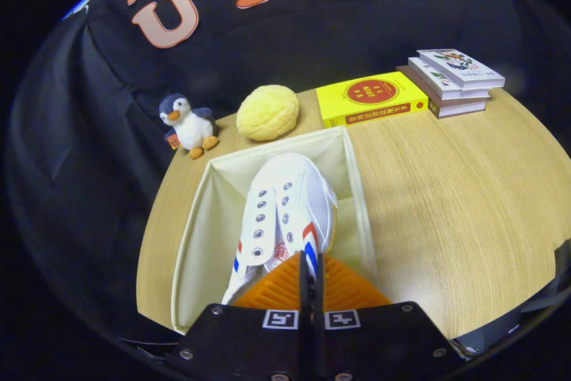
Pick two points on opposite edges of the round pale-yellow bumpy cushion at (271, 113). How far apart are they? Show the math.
Real size ≈ 15.2 cm
Opposite edges: (236, 113), (299, 113)
Apparent size = 299 - 236 = 63 px
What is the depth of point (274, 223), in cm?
15.9
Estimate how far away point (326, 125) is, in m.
0.472
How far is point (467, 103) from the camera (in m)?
0.380
